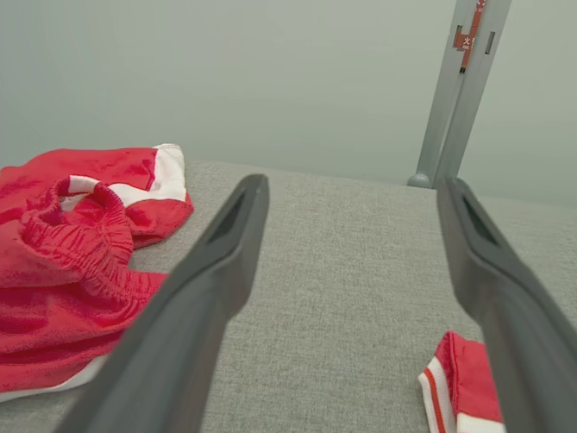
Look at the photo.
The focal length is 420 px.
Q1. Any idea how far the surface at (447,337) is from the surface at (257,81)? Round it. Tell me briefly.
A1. 22 in

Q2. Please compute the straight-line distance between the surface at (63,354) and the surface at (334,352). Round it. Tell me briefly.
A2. approx 5 in

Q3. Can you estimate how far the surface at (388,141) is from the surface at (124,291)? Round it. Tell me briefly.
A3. Roughly 23 in.

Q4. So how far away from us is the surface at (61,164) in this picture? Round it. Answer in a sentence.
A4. It's 15 in away.

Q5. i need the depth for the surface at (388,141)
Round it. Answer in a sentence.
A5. The surface at (388,141) sits about 28 in away.

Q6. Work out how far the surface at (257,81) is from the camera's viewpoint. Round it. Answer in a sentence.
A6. It's roughly 27 in from the lens.

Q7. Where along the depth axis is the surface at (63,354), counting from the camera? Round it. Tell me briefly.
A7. Depth: 9 in.

